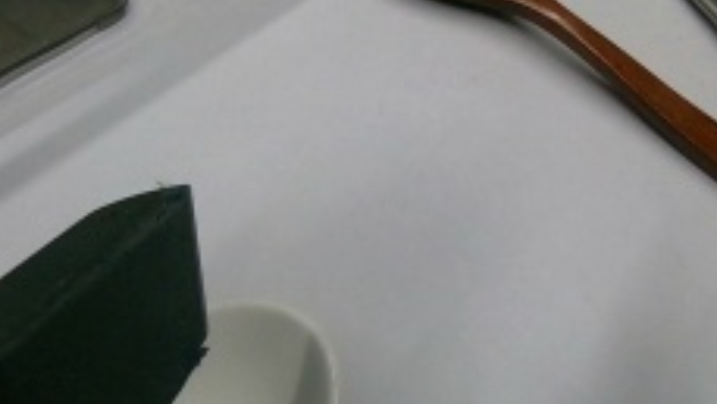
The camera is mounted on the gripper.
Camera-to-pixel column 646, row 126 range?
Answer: 0.177 m
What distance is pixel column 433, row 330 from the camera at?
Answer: 0.143 m
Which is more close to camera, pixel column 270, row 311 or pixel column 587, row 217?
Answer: pixel column 270, row 311
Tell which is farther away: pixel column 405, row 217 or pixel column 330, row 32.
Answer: pixel column 330, row 32
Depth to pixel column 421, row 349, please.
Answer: 0.141 m
